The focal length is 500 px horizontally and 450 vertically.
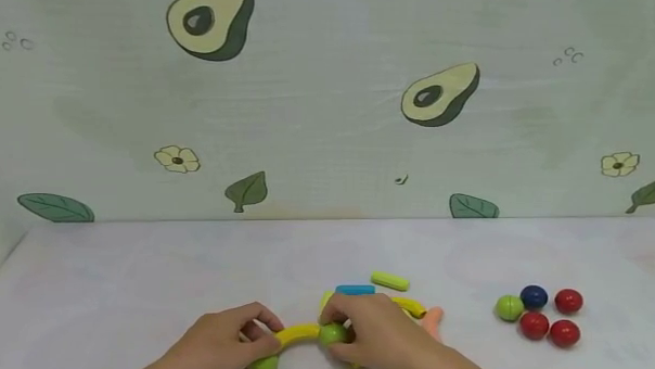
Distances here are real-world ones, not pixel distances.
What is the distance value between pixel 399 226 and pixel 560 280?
254 mm

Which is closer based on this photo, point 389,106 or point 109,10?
point 109,10

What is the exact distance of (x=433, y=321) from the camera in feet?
1.962

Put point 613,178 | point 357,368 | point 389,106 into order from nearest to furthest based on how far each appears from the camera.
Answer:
1. point 357,368
2. point 389,106
3. point 613,178

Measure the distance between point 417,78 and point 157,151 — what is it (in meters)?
0.356

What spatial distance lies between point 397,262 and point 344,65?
1.011 feet

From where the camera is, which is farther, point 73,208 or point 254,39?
point 73,208

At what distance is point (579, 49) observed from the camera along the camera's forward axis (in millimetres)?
575

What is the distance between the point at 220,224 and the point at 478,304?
42.0cm

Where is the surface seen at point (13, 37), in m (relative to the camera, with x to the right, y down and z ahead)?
(-0.336, -0.174, 0.586)

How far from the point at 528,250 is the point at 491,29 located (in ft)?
1.184

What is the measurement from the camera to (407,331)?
18.44 inches

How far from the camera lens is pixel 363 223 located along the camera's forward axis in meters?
0.787

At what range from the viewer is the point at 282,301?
0.625 m

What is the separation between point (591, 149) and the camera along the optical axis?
679 mm

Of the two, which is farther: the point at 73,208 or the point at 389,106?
the point at 73,208

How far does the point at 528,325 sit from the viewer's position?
1.873 feet

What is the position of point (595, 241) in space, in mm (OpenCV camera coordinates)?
(416, 96, 731)

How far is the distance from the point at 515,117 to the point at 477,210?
0.187 meters

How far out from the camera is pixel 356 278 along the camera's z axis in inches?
26.34

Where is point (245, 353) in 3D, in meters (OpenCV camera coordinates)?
(-0.084, 0.192, 0.505)

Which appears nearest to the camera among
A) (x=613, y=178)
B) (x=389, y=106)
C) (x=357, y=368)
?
(x=357, y=368)

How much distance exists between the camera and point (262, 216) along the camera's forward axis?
30.85 inches
